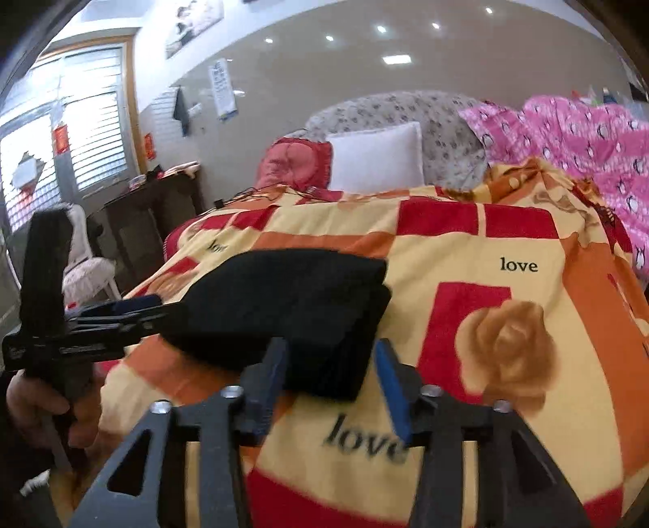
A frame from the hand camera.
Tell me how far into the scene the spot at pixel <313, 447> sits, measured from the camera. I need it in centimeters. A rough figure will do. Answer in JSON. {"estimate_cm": 14}
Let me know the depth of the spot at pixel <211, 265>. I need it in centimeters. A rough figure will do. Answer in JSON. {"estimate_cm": 41}
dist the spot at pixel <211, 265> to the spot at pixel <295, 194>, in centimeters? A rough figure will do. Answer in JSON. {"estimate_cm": 59}
